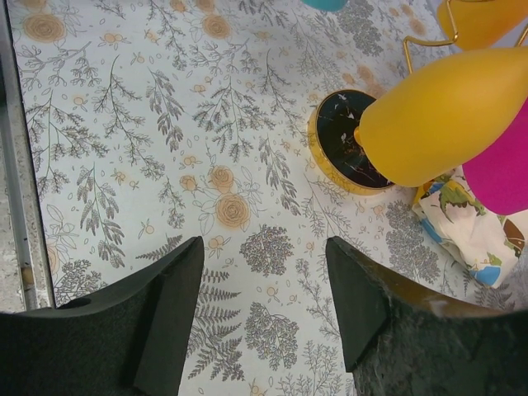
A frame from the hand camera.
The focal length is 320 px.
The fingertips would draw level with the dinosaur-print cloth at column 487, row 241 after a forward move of 0.154 m.
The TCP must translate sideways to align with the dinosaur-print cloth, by 0.295 m to the right.
